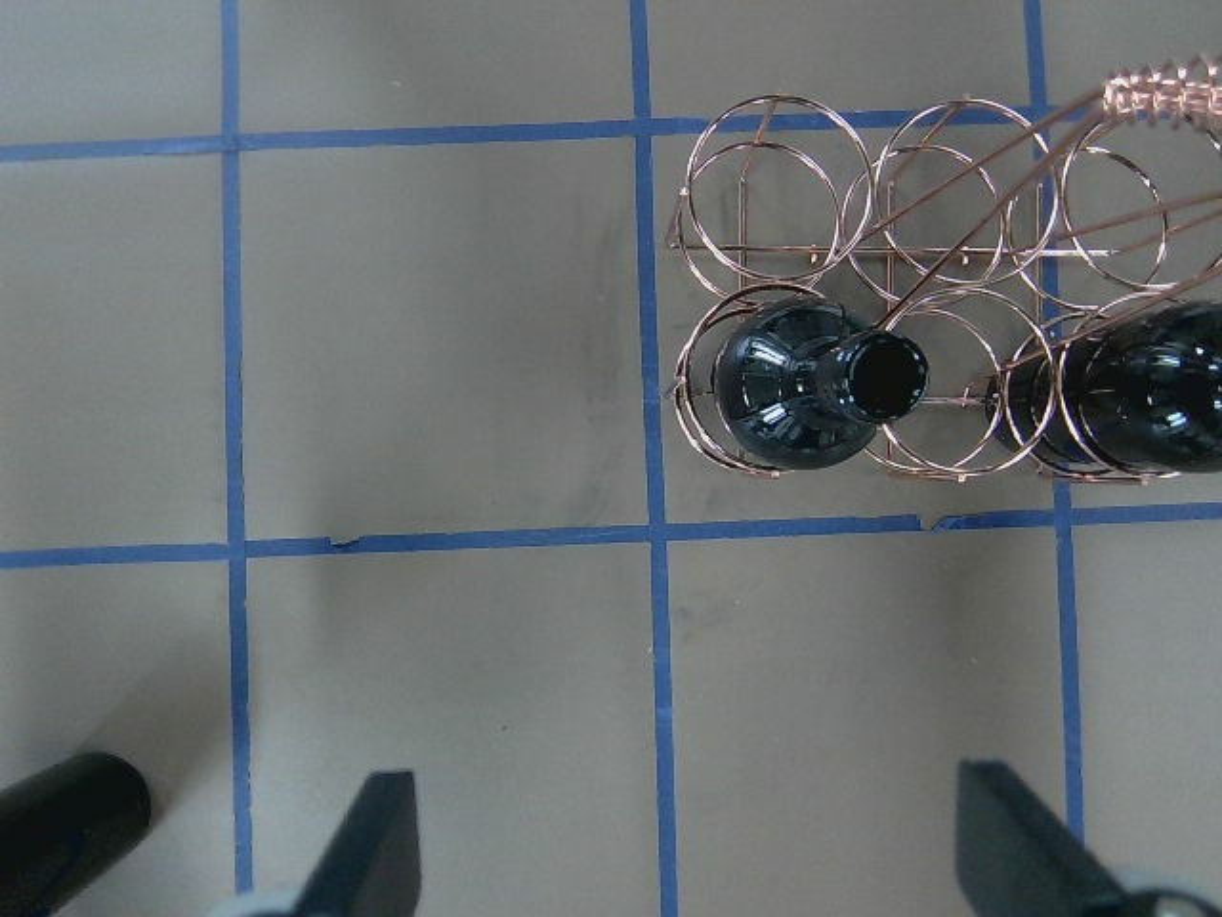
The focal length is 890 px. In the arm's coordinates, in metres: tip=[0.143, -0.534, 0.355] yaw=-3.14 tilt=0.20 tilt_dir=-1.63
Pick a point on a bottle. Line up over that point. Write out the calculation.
Bottle: at (808, 381)
Spot straight below the gripper: (632, 610)
Error right in the image: about 0.061 m
Error up in the image: about 0.097 m
Image right, in the arm's axes = (cos(yaw), sin(yaw)) = (cos(-3.14), sin(-3.14)) = (-1.000, -0.002)
Image up, in the arm's axes = (-sin(yaw), cos(yaw)) = (0.002, -1.000)
Move = error right * image right + error up * image up = 0.061 * (-1.000, -0.002) + 0.097 * (0.002, -1.000) = (-0.061, -0.097) m
New position = tip + move = (0.143, -0.534) + (-0.061, -0.097) = (0.082, -0.631) m
Distance to move = sqrt((-0.061)^2 + (-0.097)^2) = 0.115 m
Lined up already (within 0.02 m)? 0.115 >= 0.02, so no
